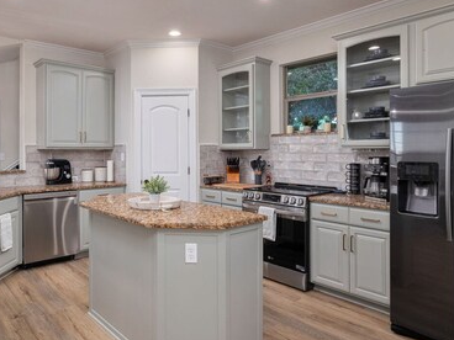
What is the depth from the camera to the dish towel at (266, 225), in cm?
351.6
